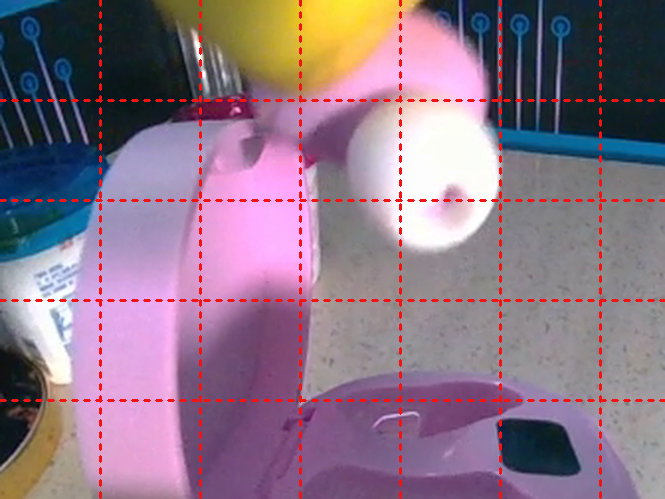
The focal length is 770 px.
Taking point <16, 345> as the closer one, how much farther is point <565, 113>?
About 24.3 cm.
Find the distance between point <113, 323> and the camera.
About 6.7 cm.
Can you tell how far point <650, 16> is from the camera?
About 61.6 cm.
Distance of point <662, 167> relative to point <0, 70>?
About 52.9 cm.
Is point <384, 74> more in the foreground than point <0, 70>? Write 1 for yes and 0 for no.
1
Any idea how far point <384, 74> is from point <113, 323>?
About 3.0 cm.
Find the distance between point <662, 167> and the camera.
About 60.0 cm.
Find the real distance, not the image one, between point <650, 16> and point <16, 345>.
About 52.6 cm.
